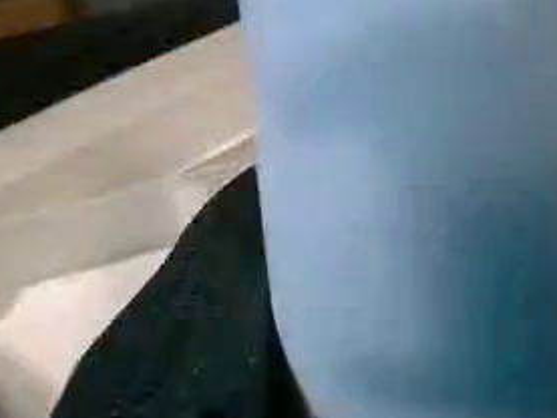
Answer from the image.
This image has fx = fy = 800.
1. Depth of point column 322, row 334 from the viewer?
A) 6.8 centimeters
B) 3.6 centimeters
A
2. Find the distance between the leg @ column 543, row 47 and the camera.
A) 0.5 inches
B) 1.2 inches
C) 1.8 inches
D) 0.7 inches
C
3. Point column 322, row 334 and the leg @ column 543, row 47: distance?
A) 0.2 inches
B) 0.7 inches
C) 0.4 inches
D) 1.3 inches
D
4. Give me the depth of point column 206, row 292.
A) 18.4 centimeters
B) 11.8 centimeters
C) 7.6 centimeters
C
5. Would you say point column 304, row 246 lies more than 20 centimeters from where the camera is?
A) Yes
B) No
B
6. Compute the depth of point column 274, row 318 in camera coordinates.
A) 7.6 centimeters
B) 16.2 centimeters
A
